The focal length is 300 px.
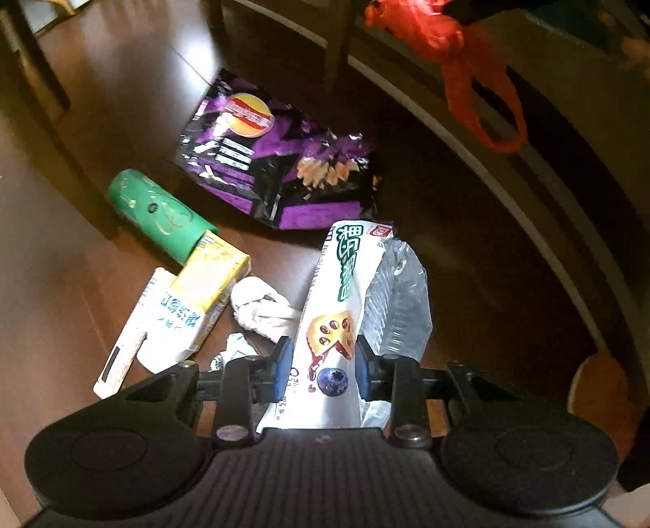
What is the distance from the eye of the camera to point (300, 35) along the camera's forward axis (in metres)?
0.439

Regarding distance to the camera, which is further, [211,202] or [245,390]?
[211,202]

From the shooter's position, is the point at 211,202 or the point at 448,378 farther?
the point at 211,202

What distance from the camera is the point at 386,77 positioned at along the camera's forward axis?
15.72 inches

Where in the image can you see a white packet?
[162,325]

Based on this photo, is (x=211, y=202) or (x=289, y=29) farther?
(x=289, y=29)

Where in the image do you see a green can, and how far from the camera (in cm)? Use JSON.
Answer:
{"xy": [158, 213], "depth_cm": 24.4}

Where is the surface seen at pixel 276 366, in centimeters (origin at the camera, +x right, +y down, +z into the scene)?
(-1.7, 3.5, 10.5)

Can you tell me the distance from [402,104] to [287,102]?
16.9cm

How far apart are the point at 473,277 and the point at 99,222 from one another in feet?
1.404

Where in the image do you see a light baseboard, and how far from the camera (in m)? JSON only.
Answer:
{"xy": [508, 175], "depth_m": 0.339}

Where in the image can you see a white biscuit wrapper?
(337, 309)

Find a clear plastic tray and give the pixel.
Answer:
(400,301)

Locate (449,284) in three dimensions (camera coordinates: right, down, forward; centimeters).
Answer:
(13.5, 1.4, 30.2)

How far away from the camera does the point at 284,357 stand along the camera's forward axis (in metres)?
0.117

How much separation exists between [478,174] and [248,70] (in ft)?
1.218

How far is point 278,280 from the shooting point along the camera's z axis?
0.276 meters

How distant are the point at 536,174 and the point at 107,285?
1.720 ft

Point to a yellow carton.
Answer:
[211,276]

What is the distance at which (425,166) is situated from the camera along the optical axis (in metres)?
0.350

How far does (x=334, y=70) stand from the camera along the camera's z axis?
15.78 inches

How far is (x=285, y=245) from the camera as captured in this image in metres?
0.289

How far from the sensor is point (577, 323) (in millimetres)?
309
